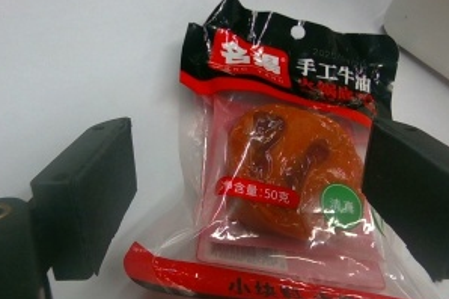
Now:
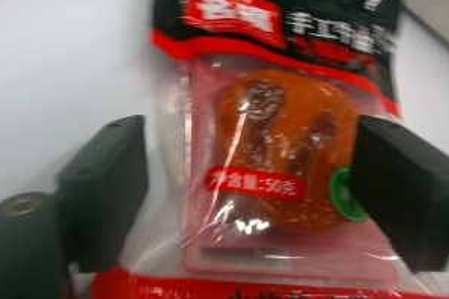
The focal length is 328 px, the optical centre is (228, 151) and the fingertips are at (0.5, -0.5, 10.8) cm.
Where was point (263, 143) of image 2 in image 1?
[265, 161]
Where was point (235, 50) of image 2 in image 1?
[248, 88]
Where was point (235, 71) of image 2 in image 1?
[246, 105]
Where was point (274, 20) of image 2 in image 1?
[283, 64]
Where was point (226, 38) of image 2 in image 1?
[241, 79]
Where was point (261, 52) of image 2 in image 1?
[270, 90]
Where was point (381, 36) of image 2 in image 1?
[378, 78]
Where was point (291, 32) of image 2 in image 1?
[300, 75]
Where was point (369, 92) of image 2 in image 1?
[365, 125]
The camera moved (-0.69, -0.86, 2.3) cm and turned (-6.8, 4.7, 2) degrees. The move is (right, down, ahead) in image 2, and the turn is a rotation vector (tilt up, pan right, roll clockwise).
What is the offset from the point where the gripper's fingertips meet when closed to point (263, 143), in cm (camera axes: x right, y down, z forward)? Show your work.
Match in image 1: (265, 161)
Lens distortion: small
Corrected for the turn = (265, 161) rotated by (6.8, -4.7, -2) degrees = (238, 121)
Parallax in x = 238 − 263 = -25 px
Pixels from centre = 238 − 228 = 10 px
Depth = (focal length × move right − pixels from centre × move ahead) / parallax = (328 × (-0.69) − 10 × 2.3) / (-25) = (-226.32 − 23) / (-25) = -249.32 / (-25) = 10.0 cm
Right of the camera = (x − centre x) × depth / focal length = (263 − 228) × 10.0 / 328 = 1.1 cm
Down from the camera = (y − centre y) × depth / focal length = (143 − 151) × 10.0 / 328 = -0.2 cm
From the fingertips = (right, down, depth) − fingertips = (1.1, -0.2, 10.0) − (0.5, -0.5, 10.8) = (0.6, 0.3, -0.8) cm
Between the fingers? yes
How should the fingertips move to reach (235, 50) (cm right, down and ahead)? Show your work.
Match in image 1: (248, 88)
Lens distortion: small
Corrected for the turn = (248, 88) rotated by (6.8, -4.7, -2) degrees = (218, 46)
Parallax in x = 218 − 235 = -17 px
Pixels from centre = 218 − 228 = -10 px
Depth = (focal length × move right − pixels from centre × move ahead) / parallax = (328 × (-0.69) − (-10) × 2.3) / (-17) = (-226.32 − (-23)) / (-17) = -203.32 / (-17) = 12.0 cm
Right of the camera = (x − centre x) × depth / focal length = (235 − 228) × 12.0 / 328 = 0.3 cm
Down from the camera = (y − centre y) × depth / focal length = (50 − 151) × 12.0 / 328 = -3.7 cm
From the fingertips = (right, down, depth) − fingertips = (0.3, -3.7, 12.0) − (0.5, -0.5, 10.8) = (-0.2, -3.2, 1.2) cm
Between the fingers? no
